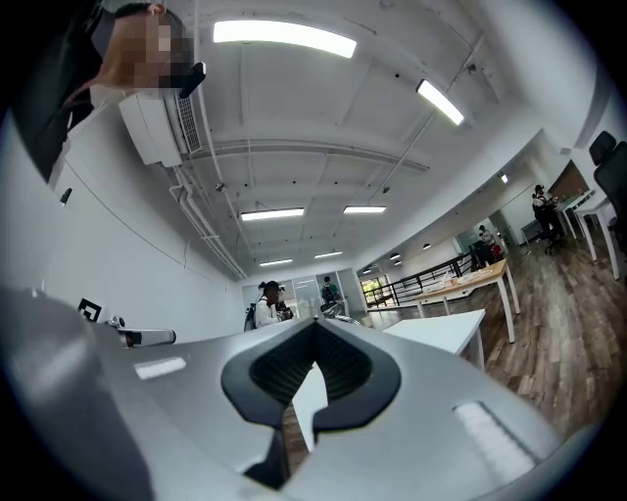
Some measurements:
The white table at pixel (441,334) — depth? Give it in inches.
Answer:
Estimated at 20 in.
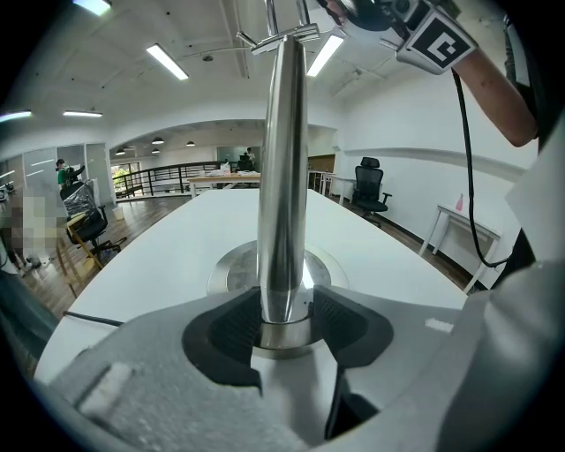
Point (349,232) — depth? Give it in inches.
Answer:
Estimated at 12 in.
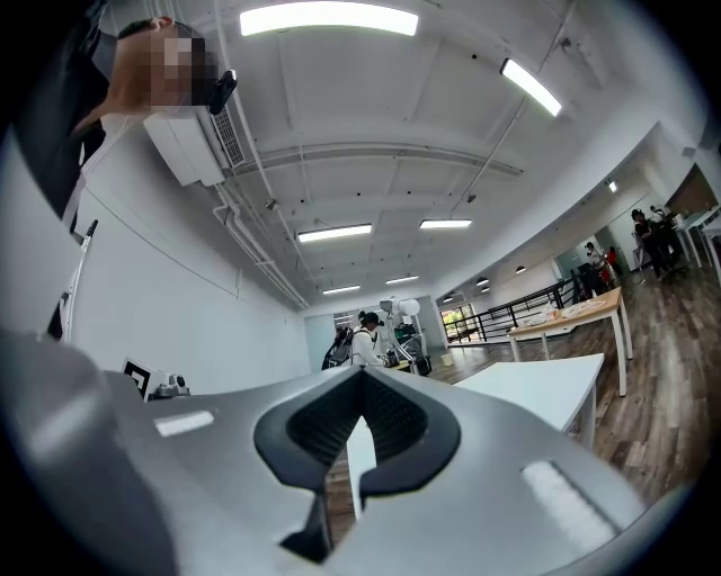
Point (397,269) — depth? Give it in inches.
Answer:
Estimated at 256 in.
